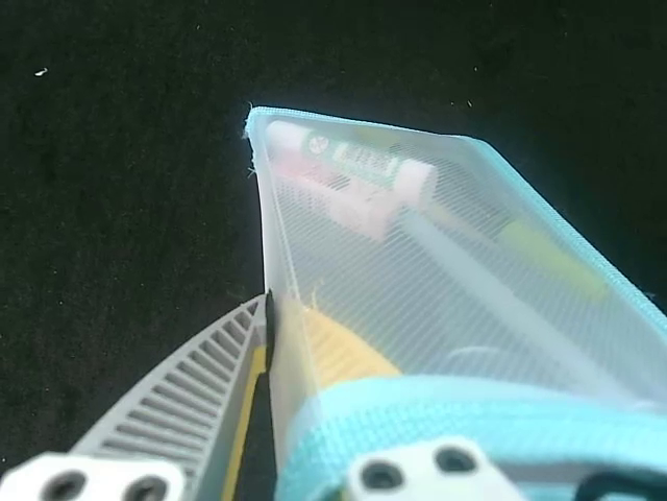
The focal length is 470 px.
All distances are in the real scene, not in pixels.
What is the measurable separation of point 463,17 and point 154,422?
0.861 feet

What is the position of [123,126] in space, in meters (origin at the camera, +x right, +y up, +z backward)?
(-0.114, 0.066, -0.257)

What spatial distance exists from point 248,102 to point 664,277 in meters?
0.26

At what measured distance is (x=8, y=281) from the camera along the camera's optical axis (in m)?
0.25

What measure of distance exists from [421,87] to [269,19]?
3.63 inches

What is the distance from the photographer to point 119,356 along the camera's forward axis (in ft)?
0.84

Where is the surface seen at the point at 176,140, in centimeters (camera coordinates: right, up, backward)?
(-8.6, 5.9, -25.8)

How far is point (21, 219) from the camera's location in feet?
0.83

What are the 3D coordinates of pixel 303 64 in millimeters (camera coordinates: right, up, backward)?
(-16, 102, -262)

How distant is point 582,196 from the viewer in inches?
10.55

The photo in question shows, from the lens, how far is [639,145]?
10.60 inches

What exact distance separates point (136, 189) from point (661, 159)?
0.30m

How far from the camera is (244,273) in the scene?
0.26m

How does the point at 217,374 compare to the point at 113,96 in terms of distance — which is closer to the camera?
the point at 217,374

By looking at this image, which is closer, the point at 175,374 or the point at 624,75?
the point at 175,374

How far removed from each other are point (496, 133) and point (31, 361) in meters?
0.28

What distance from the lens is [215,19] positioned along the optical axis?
260 millimetres

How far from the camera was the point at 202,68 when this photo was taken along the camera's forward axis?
0.851 ft

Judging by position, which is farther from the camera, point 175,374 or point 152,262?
point 152,262

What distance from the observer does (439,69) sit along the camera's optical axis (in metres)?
0.27

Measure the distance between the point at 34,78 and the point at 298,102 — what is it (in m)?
0.14
